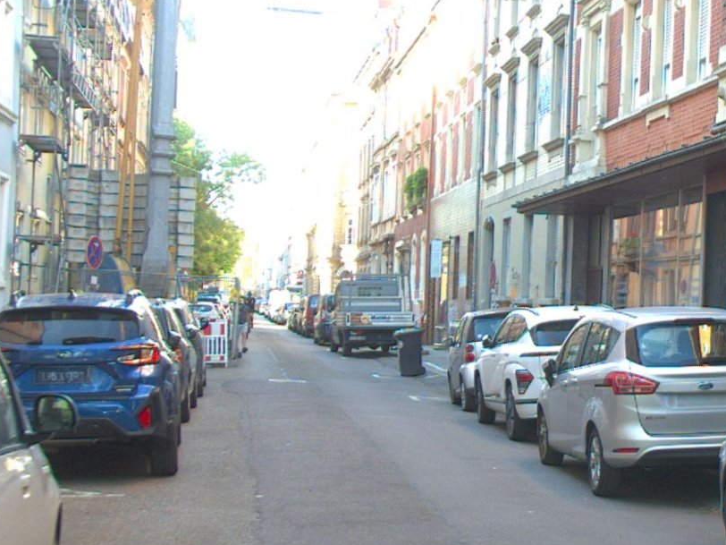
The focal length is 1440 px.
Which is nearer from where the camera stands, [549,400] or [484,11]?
[549,400]

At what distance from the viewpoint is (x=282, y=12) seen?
113 feet

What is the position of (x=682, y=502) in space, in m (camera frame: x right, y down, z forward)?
(2.79, 1.92, 12.40)

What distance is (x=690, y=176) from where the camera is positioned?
21351 millimetres

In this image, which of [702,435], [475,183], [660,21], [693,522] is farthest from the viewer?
[475,183]

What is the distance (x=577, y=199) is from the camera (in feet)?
87.0

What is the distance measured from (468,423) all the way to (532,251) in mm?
16840

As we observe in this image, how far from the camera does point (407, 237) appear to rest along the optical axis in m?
61.7

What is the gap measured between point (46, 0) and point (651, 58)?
18.2 meters

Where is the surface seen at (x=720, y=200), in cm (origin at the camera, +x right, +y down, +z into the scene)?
(525, -102, 2088)

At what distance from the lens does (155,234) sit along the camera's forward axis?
36.1 metres

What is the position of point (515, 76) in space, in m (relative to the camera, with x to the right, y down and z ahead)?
(4.11, -5.06, 39.03)

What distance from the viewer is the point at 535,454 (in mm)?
16090

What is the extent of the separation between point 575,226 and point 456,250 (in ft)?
58.3

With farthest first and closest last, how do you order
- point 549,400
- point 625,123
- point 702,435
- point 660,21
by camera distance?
1. point 625,123
2. point 660,21
3. point 549,400
4. point 702,435

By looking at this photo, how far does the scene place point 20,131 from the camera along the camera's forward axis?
32148 millimetres

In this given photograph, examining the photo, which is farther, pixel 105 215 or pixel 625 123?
pixel 105 215

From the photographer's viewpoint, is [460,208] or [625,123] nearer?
[625,123]

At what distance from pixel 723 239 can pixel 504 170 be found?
18808mm

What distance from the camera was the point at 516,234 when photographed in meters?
37.9

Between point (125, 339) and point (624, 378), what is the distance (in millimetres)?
4262

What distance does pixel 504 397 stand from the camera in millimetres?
18430

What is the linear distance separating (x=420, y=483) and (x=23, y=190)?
23.8m
